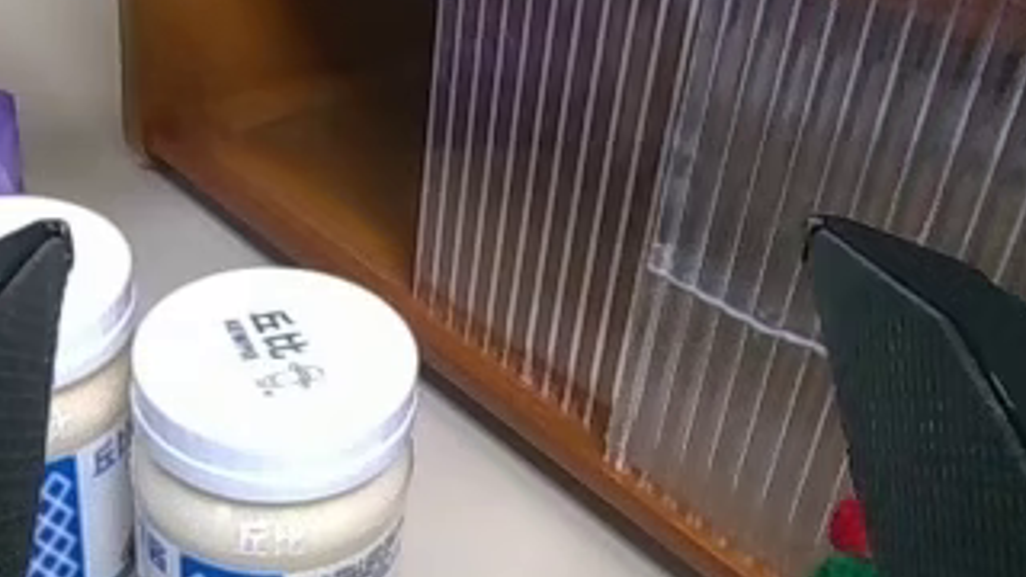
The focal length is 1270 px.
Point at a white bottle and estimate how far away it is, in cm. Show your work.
Position in the image: (270, 370)
Endpoints: (138, 512), (401, 519)
Size in pixels = sqrt((401 - 138)^2 + (519 - 512)^2) = 263 px
Physical size: about 4.9 cm
Depth = focal length * physical size / size in pixels = 1270 * 4.9 / 263 = 23.7 cm
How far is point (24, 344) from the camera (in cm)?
9.6
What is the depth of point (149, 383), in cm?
22.8
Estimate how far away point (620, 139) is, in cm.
27.7
